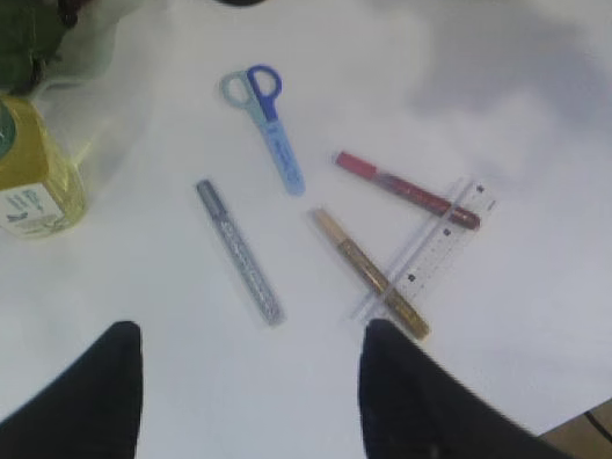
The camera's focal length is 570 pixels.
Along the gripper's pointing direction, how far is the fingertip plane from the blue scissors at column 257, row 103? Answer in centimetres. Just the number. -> 39.0
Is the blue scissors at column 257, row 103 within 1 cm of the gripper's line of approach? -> No
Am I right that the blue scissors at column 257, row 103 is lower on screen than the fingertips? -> No
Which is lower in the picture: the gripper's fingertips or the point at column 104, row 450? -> The point at column 104, row 450
